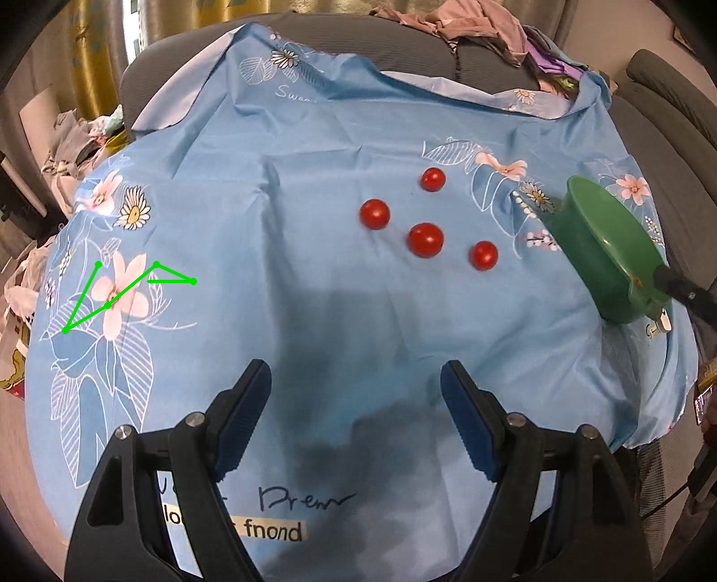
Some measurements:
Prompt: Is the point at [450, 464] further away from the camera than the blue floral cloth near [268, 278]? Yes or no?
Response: no

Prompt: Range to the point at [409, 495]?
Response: 123 millimeters

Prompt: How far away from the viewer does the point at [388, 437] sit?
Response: 129 millimeters

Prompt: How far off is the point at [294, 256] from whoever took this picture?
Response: 225 millimeters

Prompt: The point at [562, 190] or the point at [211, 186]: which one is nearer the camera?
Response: the point at [211, 186]

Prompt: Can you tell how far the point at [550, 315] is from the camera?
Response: 203 millimeters

